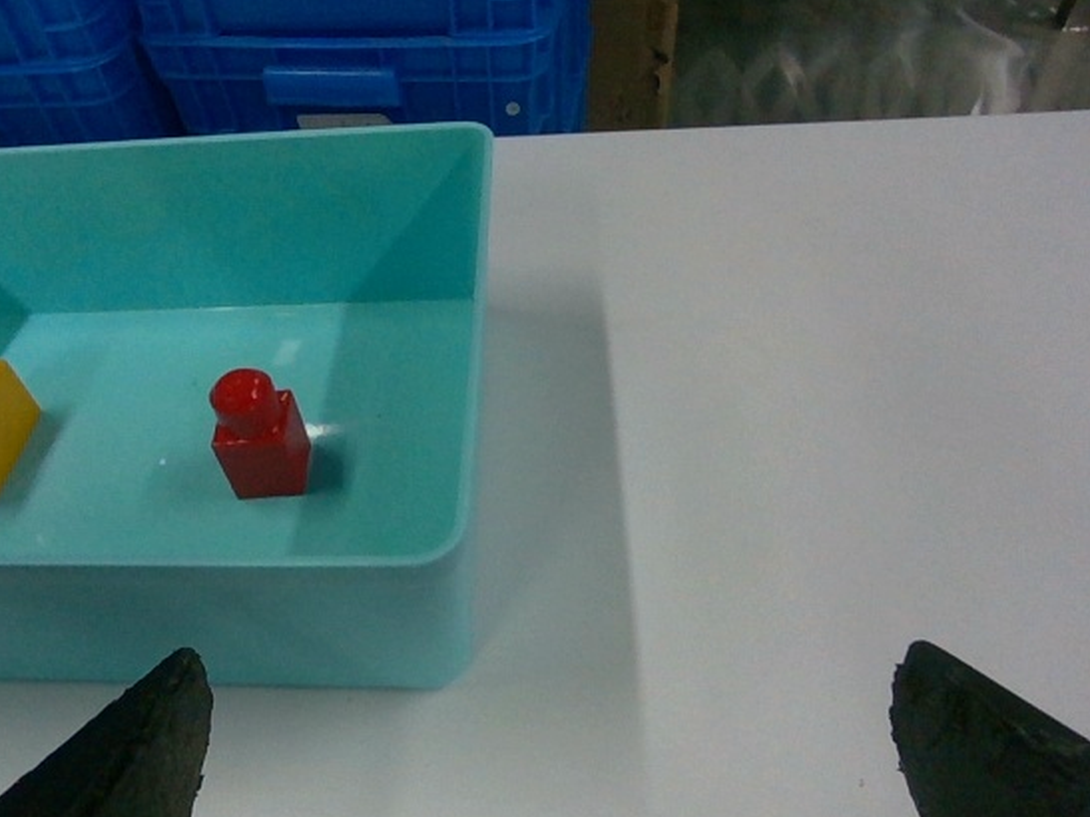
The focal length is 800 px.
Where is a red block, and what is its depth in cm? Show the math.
Position in the image: (262, 447)
Edges: (213, 435), (305, 430)
Span in pixels = √((305 - 213)² + (435 - 430)²) = 92 px
Actual span ≈ 3.8 cm
Distance from the camera = focal length · actual span / span in pixels = 800 · 3.8 / 92 = 33.0 cm
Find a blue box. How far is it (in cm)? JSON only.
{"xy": [132, 270], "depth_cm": 42.4}
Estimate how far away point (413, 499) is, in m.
0.343
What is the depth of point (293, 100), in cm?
61.6
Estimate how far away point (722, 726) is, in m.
0.276
